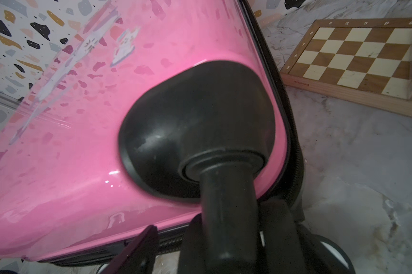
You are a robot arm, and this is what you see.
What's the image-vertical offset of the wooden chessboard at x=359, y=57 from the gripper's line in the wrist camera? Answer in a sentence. In the eye-in-hand camera, the up/down gap between the gripper's aim and the wooden chessboard at x=359, y=57 is 8.7 cm up.
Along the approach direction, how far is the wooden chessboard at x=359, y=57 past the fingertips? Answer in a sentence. Along where the gripper points, the separation between its tips and the wooden chessboard at x=359, y=57 is 19.0 cm.
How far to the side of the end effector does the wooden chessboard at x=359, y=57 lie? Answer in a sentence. The sideways correction needed to align the end effector with the wooden chessboard at x=359, y=57 is 18.6 cm right.
